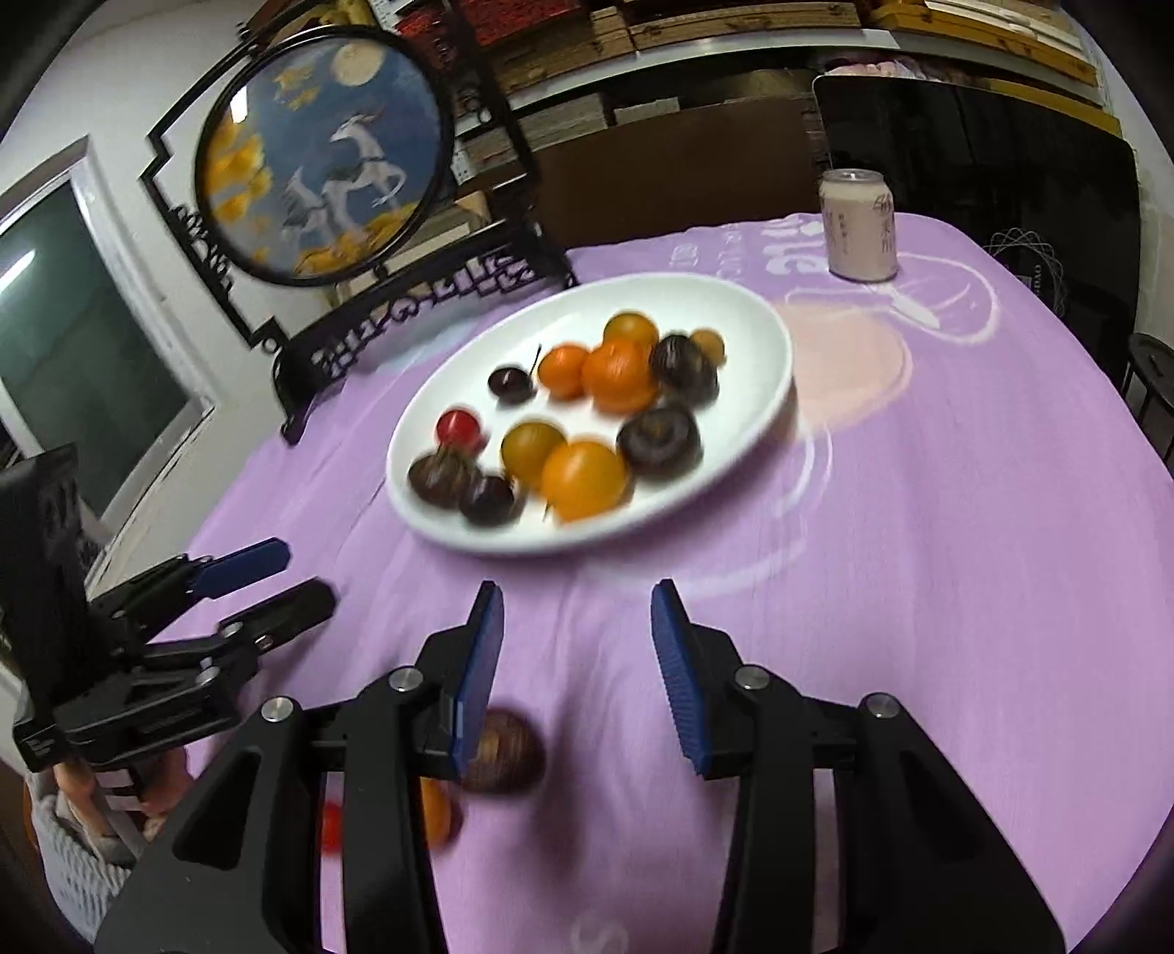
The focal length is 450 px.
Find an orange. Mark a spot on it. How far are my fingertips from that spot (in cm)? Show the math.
Where the fingertips would meet: pixel (584, 604), depth: about 12.9 cm
Orange: pixel (585, 475), depth: about 19.6 cm
Ahead = object depth - fingertip depth = 19.6 - 12.9 = 6.7 cm
Right of the fingertips: about 0.1 cm
Down from the fingertips: about -3.8 cm
Straight-line distance = sqrt(ahead^2 + right^2 + down^2) = sqrt(6.7^2 + 0.1^2 + (-3.8)^2) = 7.7 cm
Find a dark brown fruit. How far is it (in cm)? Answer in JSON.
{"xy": [511, 756], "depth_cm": 13.6}
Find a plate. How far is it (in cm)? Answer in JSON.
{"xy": [682, 303], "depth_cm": 30.4}
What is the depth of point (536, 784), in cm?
14.0
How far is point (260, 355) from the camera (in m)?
1.11
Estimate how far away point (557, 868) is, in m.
0.11
